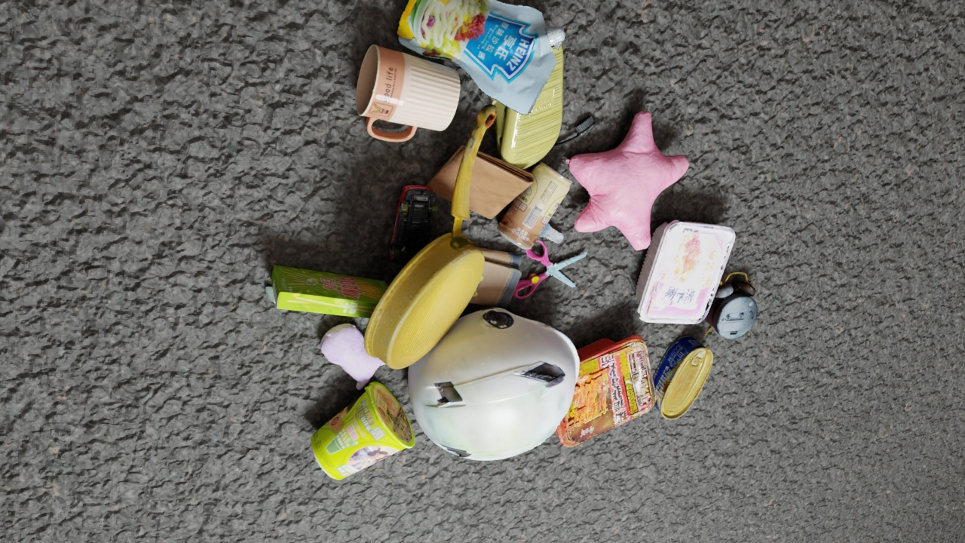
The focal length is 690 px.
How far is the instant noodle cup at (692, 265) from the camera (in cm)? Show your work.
Edges: (698, 223), (665, 324)
Physical size ≈ 17.2 cm
Apparent size = √((698 - 665)² + (324 - 223)²) = 106 px
Depth = focal length × physical size / apparent size = 690 × 17.2 / 106 = 112.0 cm
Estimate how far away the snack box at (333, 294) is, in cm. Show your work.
Edges: (267, 287), (377, 302)
Physical size ≈ 14.7 cm
Apparent size = √((377 - 267)² + (302 - 287)²) = 111 px
Depth = focal length × physical size / apparent size = 690 × 14.7 / 111 = 91.4 cm
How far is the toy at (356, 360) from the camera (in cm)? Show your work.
Edges: (328, 330), (373, 375)
Physical size ≈ 9.1 cm
Apparent size = √((373 - 328)² + (375 - 330)²) = 64 px
Depth = focal length × physical size / apparent size = 690 × 9.1 / 64 = 98.1 cm
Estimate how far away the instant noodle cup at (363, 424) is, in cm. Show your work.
Edges: (314, 456), (404, 410)
Physical size ≈ 14.9 cm
Apparent size = √((404 - 314)² + (456 - 410)²) = 101 px
Depth = focal length × physical size / apparent size = 690 × 14.9 / 101 = 101.8 cm
